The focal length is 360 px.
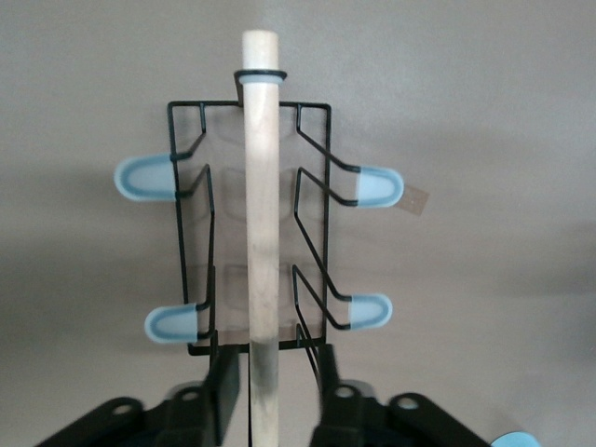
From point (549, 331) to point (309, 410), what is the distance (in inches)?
11.31

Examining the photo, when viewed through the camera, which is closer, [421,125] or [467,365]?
[421,125]

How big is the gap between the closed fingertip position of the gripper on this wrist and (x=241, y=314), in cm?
18.7

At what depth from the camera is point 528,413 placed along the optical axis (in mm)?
437

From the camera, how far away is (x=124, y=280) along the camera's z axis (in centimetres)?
32.3

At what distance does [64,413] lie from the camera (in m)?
0.347

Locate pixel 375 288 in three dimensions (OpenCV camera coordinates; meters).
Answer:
(0.075, 0.061, 0.361)

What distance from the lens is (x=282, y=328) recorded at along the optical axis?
35.6 centimetres

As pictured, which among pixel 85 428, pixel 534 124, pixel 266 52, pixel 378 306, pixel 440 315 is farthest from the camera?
pixel 440 315

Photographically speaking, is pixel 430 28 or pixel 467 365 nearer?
pixel 430 28

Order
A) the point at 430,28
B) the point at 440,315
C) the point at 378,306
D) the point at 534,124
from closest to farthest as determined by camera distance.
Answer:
the point at 378,306 → the point at 430,28 → the point at 534,124 → the point at 440,315

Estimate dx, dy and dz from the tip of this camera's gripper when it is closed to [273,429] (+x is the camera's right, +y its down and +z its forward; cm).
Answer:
(-0.3, 3.9, 1.5)

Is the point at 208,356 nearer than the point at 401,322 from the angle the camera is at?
Yes

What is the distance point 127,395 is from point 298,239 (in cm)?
22.9

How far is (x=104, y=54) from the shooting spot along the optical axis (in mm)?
276

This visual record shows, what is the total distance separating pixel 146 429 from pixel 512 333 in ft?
1.358

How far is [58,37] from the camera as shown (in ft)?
0.882

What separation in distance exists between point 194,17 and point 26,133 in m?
0.161

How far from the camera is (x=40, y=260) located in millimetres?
308

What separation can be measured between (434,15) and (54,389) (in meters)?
0.484

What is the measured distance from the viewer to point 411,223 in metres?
0.349

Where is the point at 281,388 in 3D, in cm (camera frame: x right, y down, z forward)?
(-2.0, 16.8, 37.6)

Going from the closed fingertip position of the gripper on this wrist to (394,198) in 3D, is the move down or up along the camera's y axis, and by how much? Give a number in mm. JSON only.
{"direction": "up", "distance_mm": 77}

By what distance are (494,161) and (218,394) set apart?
13.07 inches

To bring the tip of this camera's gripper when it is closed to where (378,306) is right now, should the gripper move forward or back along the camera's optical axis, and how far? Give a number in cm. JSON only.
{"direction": "forward", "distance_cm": 6.2}

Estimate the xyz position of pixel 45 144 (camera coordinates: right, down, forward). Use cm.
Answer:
(-20.4, -6.6, 28.6)

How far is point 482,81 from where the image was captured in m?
0.324
